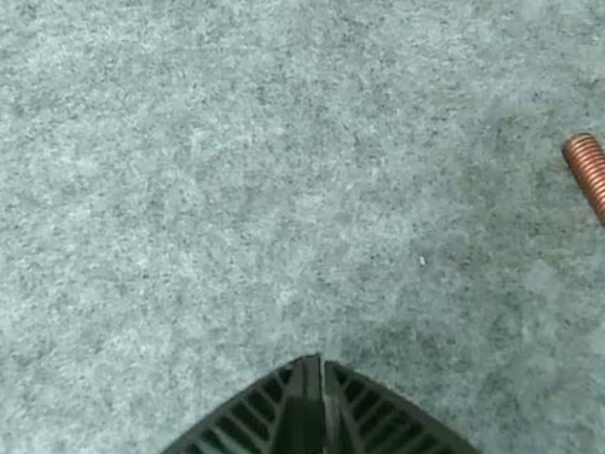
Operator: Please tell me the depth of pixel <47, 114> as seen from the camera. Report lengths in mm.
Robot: 207 mm
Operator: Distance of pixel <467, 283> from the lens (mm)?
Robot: 171 mm
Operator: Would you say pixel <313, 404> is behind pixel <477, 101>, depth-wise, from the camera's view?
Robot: No
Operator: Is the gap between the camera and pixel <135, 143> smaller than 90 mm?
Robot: No
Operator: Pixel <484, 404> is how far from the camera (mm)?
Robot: 157 mm
